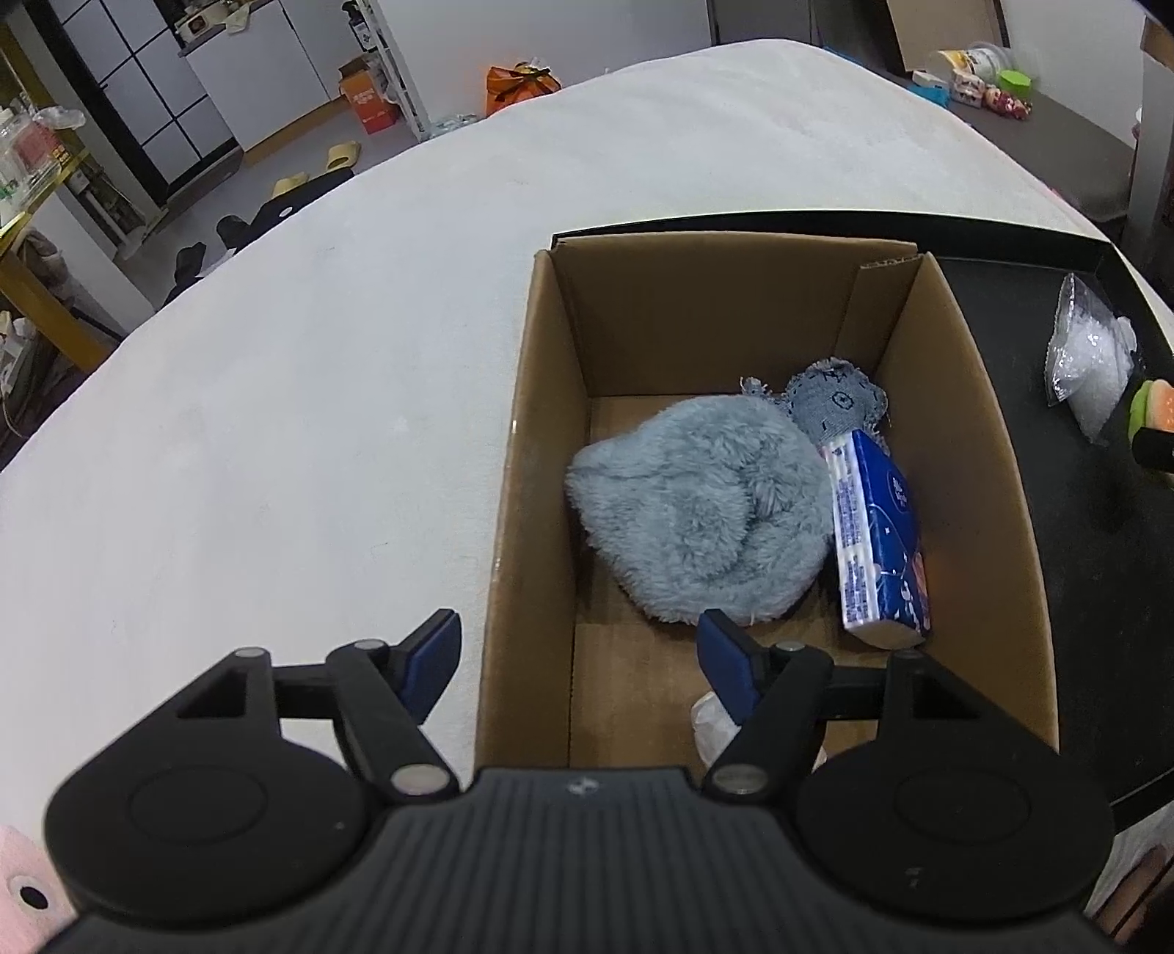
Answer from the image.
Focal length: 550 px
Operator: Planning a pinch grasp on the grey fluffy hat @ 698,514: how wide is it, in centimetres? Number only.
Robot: 8.1
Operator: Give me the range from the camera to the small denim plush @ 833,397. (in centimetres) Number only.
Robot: 21.3
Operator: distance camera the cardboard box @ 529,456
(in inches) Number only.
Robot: 6.3
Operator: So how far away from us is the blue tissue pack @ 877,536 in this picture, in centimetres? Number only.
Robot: 15.7
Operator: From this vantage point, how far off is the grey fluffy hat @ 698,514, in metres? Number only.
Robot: 0.163
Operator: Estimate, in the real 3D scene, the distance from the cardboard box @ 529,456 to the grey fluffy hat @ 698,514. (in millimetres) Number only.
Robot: 53
